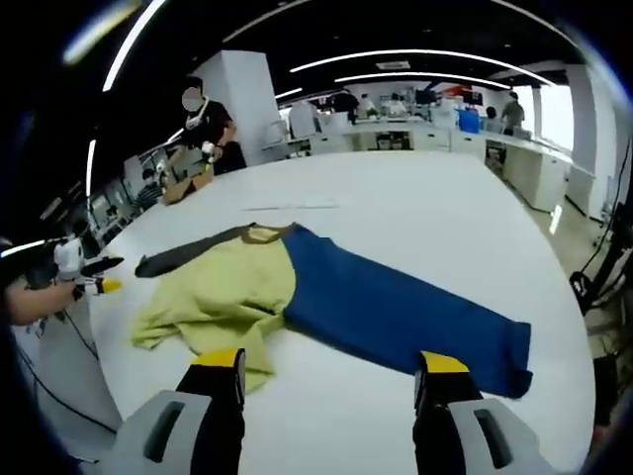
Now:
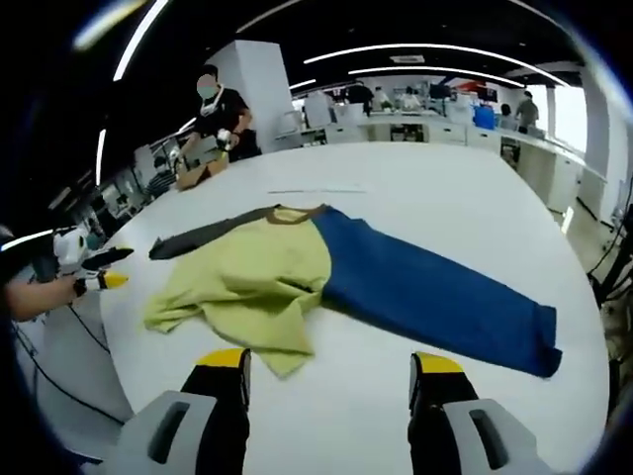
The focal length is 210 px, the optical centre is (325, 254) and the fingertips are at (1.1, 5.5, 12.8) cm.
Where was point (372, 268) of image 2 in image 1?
[334, 289]
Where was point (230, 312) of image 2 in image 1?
[205, 331]
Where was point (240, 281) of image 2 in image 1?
[211, 303]
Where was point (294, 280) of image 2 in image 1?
[258, 303]
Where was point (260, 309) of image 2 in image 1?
[231, 329]
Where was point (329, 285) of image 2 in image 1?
[290, 308]
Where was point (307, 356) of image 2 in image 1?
[269, 375]
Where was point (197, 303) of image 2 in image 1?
[174, 323]
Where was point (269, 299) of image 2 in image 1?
[237, 320]
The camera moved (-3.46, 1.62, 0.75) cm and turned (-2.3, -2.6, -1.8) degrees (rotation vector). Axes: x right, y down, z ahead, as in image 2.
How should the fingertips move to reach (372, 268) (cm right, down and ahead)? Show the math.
Same point in image 1: (334, 289)
Lens distortion: small
Without the rotation = (334, 289) rotated by (2.3, 2.6, 1.8) degrees = (343, 281)
Parallax in x = 343 - 372 = -29 px
Pixels from centre = 343 - 325 = 18 px
Depth = (focal length * move right - pixels from centre * move ahead) / parallax = (210 * (-3.46) - 18 * 0.75) / (-29) = (-726.6 - 13.5) / (-29) = -740.1 / (-29) = 25.5 cm
Right of the camera = (x - centre x) * depth / focal length = (372 - 325) * 25.5 / 210 = 5.7 cm
Down from the camera = (y - centre y) * depth / focal length = (268 - 254) * 25.5 / 210 = 1.7 cm
Offset = (right, down, depth) - fingertips = (5.7, 1.7, 25.5) - (1.1, 5.5, 12.8) = (4.6, -3.8, 12.7) cm
If I closed now, would that point be between the fingertips? no
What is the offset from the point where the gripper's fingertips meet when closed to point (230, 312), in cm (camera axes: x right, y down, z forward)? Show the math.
Same point in image 1: (205, 331)
Lens distortion: too large to triangulate
Depth ≈ 22.8 cm
Right of the camera ≈ -11.4 cm
Down from the camera ≈ 6.9 cm
Offset = (right, down, depth) - fingertips = (-11.4, 6.9, 22.8) - (1.1, 5.5, 12.8) = (-12.5, 1.4, 10.0) cm
If I closed now, would that point be between the fingertips? no
